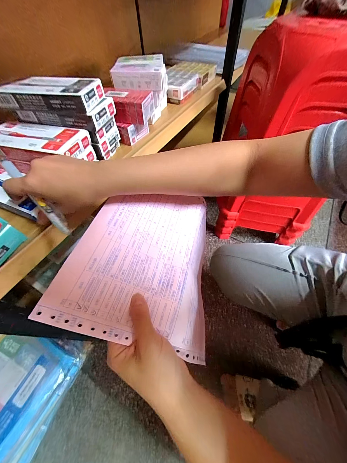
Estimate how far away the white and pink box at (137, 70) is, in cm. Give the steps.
Edges: (109, 72), (165, 72)
Real size ~ 12.8 cm
Size in pixels = 165 - 109 = 56 px
Focal length ~ 170 px
Depth = focal length * real size / size in pixels = 170 * 12.8 / 56 = 38.9 cm
